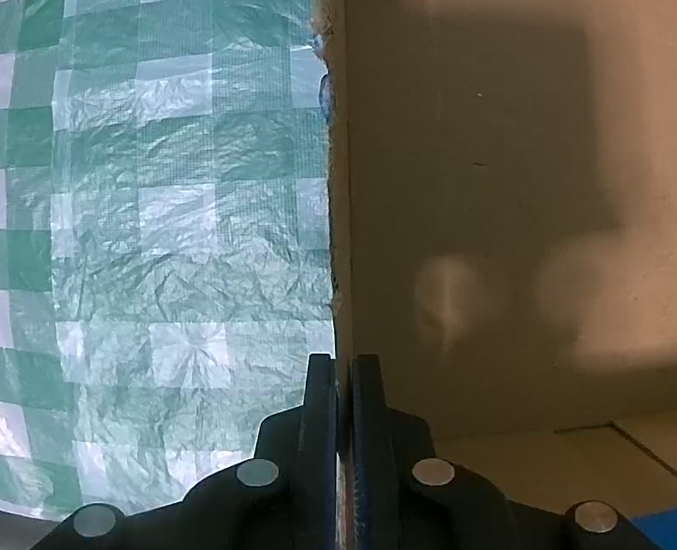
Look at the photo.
From where this photo was taken, how far away is point column 146, row 468?
Answer: 0.225 meters.
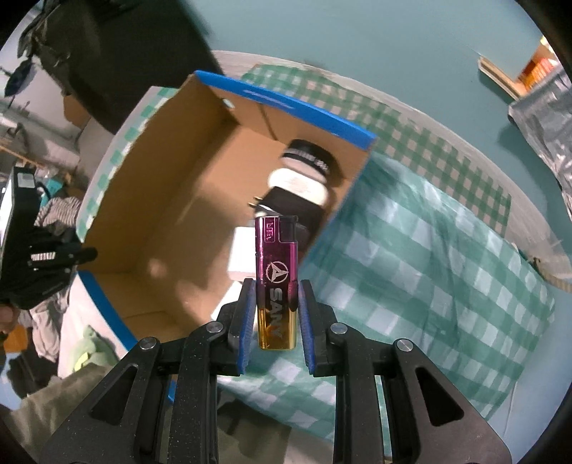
From where this photo was taken, how far away is point column 221, row 175?
Answer: 0.291 meters.
